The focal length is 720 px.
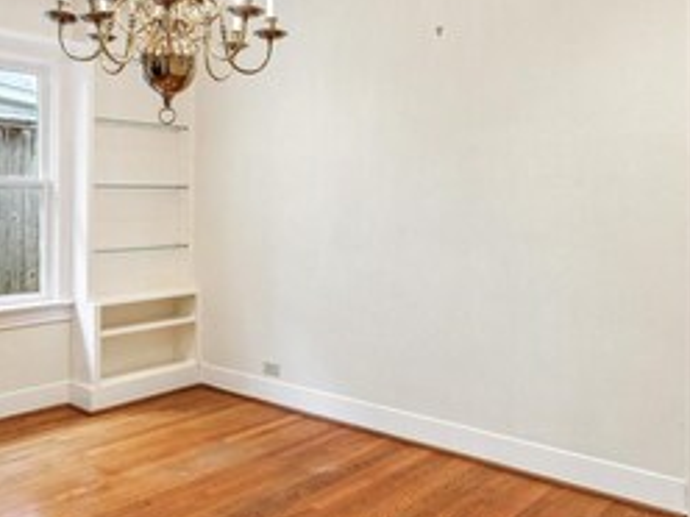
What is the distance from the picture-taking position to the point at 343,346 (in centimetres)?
451

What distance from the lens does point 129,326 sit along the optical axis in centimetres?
476

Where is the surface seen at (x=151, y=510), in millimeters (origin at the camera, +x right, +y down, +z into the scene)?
(-873, 1099, 3136)

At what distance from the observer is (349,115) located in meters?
4.37

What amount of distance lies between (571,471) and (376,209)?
5.41 ft

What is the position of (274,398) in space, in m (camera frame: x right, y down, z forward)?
(-0.51, 0.91, 4.81)

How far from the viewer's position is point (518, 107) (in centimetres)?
378

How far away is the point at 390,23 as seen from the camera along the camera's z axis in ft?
13.7

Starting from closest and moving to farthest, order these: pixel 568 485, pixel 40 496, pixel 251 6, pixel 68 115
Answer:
pixel 251 6 < pixel 40 496 < pixel 568 485 < pixel 68 115

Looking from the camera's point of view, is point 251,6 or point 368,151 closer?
point 251,6

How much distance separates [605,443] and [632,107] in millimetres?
1541

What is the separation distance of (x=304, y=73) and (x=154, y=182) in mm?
1322

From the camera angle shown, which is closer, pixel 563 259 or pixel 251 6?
pixel 251 6

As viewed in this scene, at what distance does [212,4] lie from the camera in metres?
2.40

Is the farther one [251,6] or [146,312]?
[146,312]

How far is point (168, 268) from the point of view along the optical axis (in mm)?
5109

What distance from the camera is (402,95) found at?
4.15 metres

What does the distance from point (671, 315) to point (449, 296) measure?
105 cm

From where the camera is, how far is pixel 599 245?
360cm

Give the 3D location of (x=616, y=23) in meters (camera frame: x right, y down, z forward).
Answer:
(1.18, -1.08, 3.50)

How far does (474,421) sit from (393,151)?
1.52 m

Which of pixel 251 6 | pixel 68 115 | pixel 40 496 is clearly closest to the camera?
pixel 251 6

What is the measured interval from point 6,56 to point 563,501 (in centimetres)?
384
